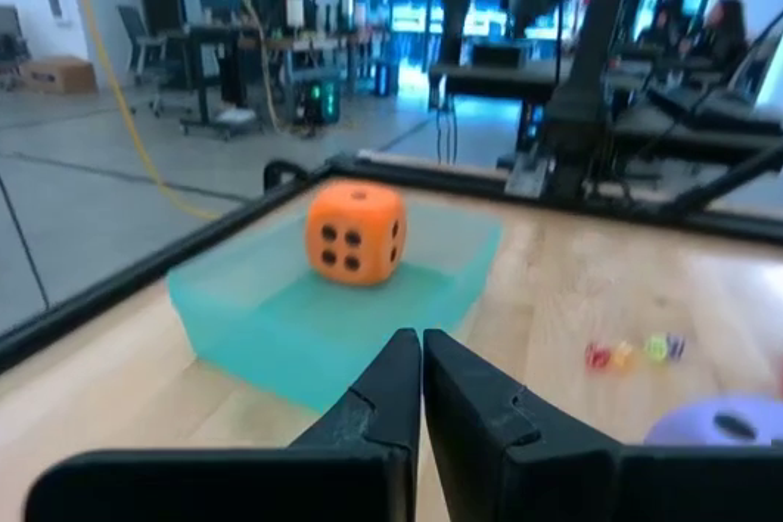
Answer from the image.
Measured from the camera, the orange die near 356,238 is 446 mm away.
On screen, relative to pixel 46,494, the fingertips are higher.
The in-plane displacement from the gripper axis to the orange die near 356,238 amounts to 28 mm to the left and 76 mm down.
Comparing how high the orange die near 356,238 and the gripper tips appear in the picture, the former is higher.
